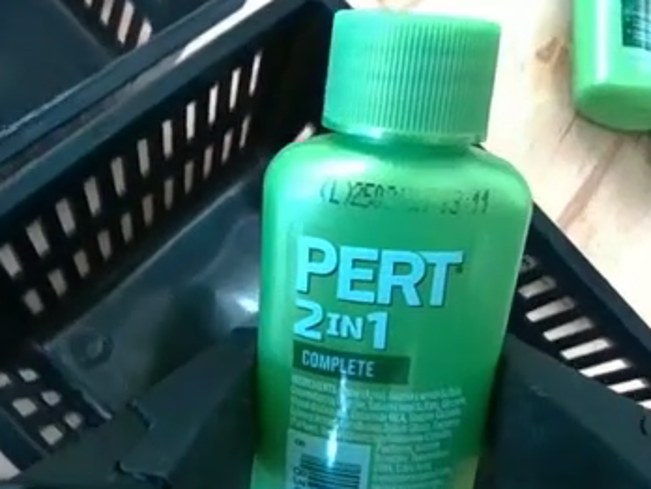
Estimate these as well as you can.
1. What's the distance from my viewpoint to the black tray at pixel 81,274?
The range from the camera to the black tray at pixel 81,274 is 0.14 meters.
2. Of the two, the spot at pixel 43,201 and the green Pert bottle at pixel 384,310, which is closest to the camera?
When the spot at pixel 43,201 and the green Pert bottle at pixel 384,310 are compared by distance to the camera, the closer is the green Pert bottle at pixel 384,310.
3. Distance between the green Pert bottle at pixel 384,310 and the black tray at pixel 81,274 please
The real-world distance between the green Pert bottle at pixel 384,310 and the black tray at pixel 81,274 is approximately 0.09 meters.
